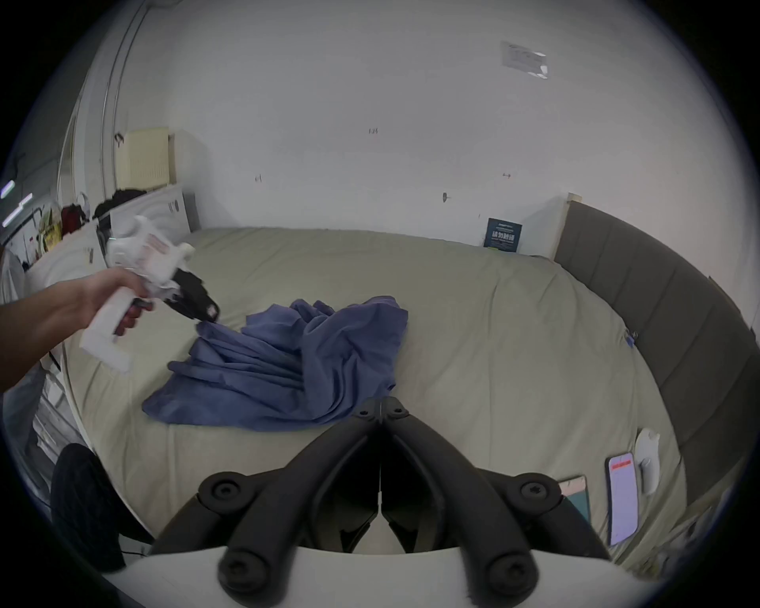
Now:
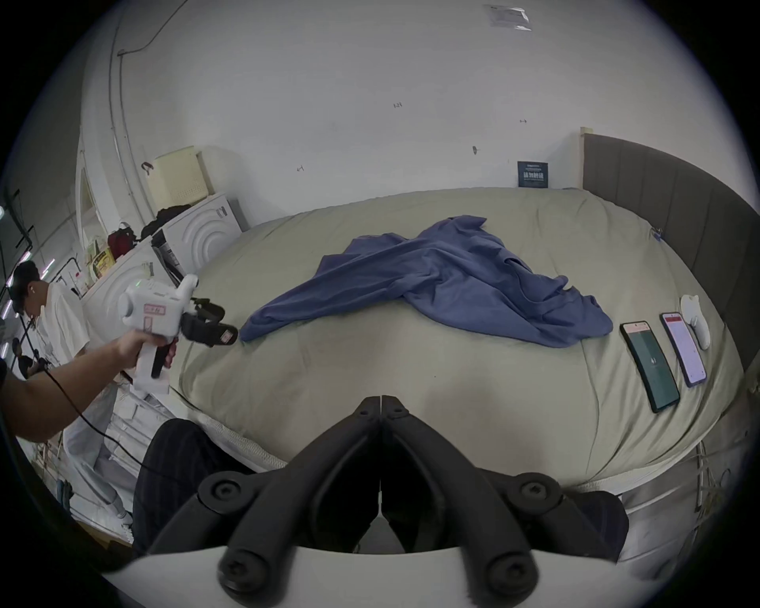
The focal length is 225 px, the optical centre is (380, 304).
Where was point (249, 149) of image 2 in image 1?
[217, 145]
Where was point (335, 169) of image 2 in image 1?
[292, 188]
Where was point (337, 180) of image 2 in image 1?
[292, 200]
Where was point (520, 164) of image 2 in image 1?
[491, 221]
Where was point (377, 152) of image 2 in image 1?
[339, 179]
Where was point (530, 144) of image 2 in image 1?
[507, 203]
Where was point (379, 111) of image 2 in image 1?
[353, 133]
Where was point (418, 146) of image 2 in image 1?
[384, 181]
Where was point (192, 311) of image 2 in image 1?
moved
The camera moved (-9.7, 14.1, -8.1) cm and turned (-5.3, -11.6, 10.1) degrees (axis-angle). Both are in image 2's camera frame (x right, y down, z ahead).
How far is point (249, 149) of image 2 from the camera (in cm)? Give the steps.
In image 1: (217, 145)
Lens distortion: too large to triangulate
Depth by eye ≈ 108.8 cm
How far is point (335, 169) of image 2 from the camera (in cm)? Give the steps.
In image 1: (292, 188)
Lens distortion: too large to triangulate
Depth by eye ≈ 110.9 cm
